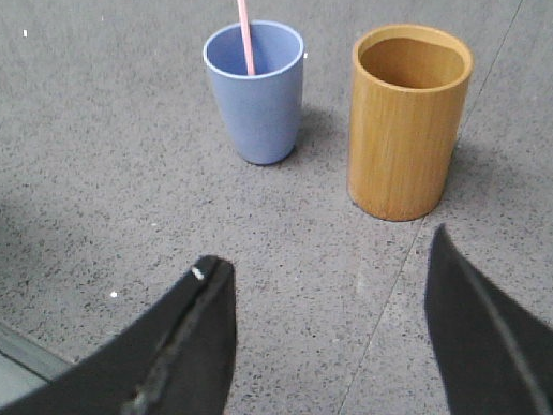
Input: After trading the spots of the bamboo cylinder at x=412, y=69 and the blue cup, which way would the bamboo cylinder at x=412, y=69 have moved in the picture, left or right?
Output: left
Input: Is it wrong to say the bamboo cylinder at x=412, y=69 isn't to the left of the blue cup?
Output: no
